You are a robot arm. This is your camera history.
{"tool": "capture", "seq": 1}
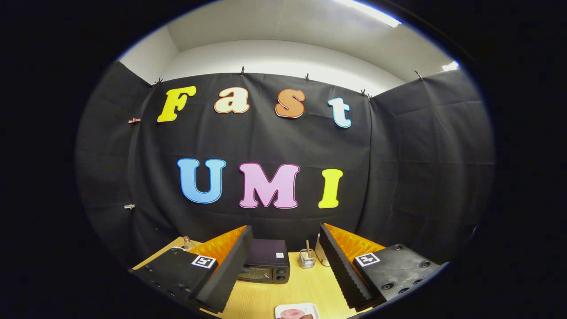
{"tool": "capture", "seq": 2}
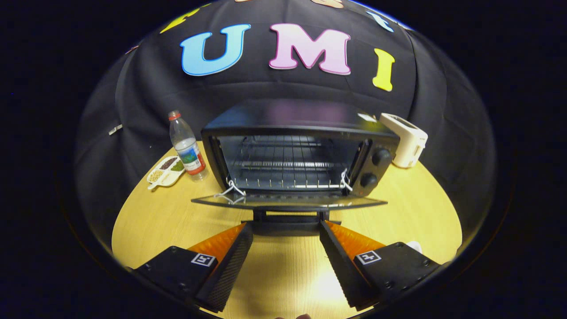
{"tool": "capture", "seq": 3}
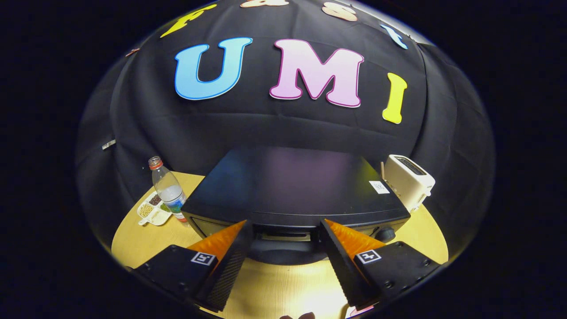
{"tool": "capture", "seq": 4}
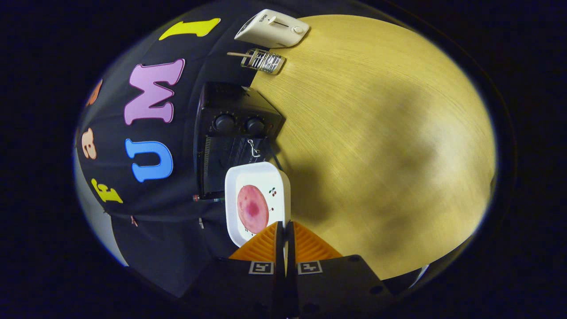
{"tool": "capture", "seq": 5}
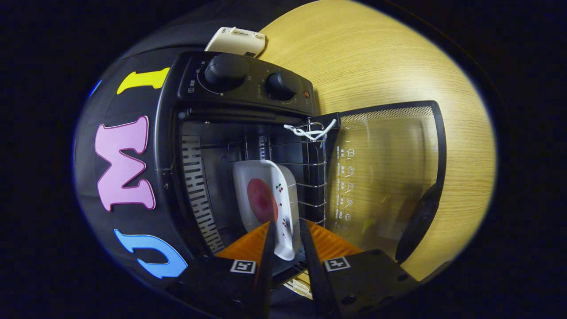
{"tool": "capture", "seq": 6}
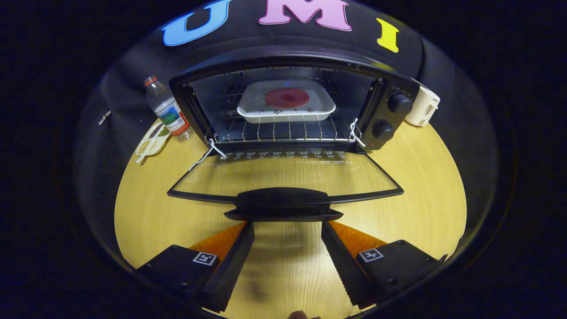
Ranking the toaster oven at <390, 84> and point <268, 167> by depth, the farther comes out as point <268, 167>.
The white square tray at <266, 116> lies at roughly 19.1 cm from the camera.
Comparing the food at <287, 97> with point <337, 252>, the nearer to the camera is point <337, 252>.
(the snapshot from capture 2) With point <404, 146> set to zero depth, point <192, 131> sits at -6.6 cm.
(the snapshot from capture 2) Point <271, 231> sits 14.6 cm from the camera.
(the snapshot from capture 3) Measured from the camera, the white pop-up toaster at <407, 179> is 31.4 cm away.
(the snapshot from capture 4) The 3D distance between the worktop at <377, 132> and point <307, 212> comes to 22.5 cm.
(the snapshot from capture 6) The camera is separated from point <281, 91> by 22.7 cm.
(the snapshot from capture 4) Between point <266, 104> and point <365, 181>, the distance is 27.5 cm.
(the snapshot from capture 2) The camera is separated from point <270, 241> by 22.4 cm.
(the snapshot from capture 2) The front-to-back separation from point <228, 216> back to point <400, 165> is 12.1 cm.
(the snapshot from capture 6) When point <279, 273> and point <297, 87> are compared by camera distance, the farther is point <297, 87>.
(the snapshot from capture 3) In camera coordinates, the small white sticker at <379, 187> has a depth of 20.1 cm.
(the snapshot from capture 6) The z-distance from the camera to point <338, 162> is 22.8 cm.
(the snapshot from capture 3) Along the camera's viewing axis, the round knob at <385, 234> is 14.5 cm out.
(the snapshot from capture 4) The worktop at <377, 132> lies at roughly 17.0 cm from the camera.
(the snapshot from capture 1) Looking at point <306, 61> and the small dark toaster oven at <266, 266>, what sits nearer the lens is the small dark toaster oven at <266, 266>.
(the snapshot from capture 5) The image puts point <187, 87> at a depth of 7.5 cm.
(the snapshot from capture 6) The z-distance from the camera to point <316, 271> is 14.0 cm.
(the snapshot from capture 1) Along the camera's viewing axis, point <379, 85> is 115.7 cm out.
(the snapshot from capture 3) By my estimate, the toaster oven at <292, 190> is 18.7 cm from the camera.
